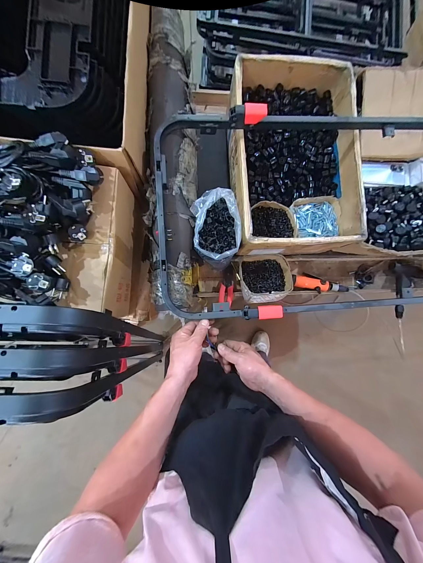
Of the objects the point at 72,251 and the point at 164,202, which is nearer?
the point at 72,251

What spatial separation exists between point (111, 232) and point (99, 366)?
0.281 m

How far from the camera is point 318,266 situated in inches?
31.90

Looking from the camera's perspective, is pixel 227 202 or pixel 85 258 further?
pixel 227 202

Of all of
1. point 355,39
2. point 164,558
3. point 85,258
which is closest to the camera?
point 164,558

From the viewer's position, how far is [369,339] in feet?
4.778

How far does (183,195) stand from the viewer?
54.3 centimetres

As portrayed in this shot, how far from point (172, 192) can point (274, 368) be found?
1267 mm

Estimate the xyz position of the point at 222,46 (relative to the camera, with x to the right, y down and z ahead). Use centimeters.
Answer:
(5.4, -118.7, 109.5)

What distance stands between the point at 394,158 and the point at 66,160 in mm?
960

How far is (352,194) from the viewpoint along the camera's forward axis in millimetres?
638

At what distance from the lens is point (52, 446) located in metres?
1.246

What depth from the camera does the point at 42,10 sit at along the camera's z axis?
41.7cm

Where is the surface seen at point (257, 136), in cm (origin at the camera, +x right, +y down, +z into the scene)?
(14.5, -46.2, 69.1)

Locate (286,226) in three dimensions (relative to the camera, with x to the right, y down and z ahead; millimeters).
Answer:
(237, -175, 685)

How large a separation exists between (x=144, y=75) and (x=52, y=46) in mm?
210

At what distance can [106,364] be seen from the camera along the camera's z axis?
473mm

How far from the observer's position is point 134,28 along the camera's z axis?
0.473 meters

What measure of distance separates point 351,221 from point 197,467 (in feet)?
2.320

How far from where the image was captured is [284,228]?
0.685 metres

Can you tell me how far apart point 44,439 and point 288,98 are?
1995mm

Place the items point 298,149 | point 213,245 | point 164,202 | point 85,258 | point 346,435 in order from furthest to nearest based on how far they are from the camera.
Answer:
point 298,149 → point 213,245 → point 164,202 → point 85,258 → point 346,435
